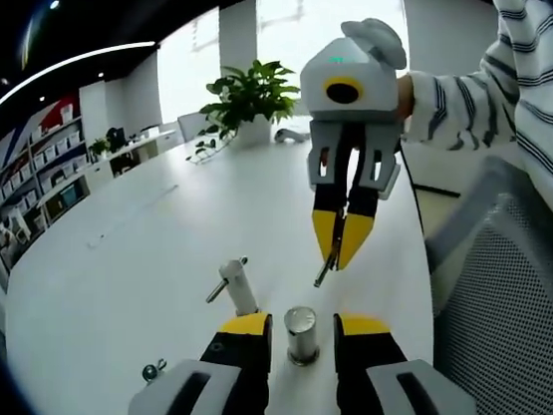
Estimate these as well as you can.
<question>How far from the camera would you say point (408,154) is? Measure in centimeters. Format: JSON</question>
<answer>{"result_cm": 193.0}</answer>
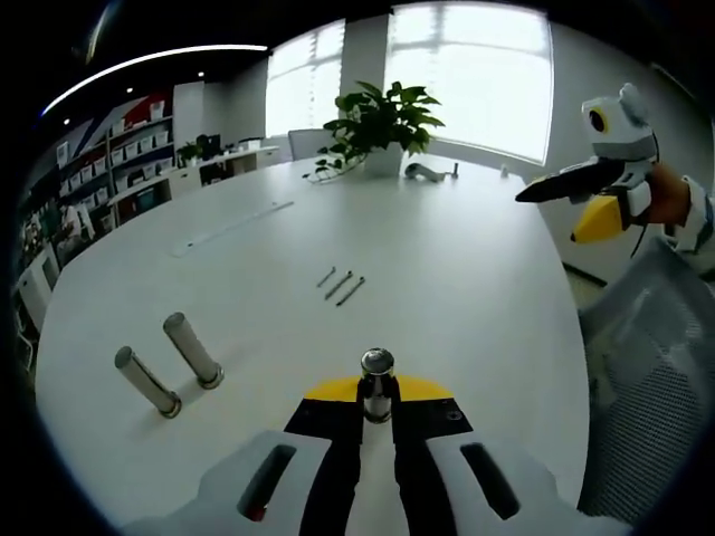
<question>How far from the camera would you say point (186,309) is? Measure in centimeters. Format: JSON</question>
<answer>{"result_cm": 20.6}</answer>
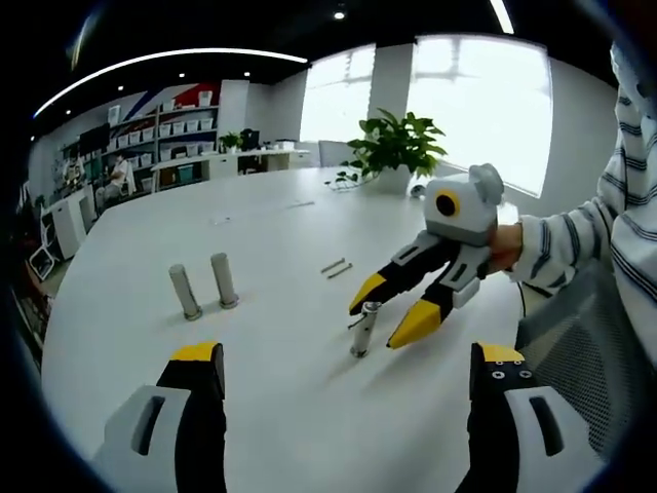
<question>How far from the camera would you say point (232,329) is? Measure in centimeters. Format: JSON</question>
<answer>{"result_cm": 20.4}</answer>
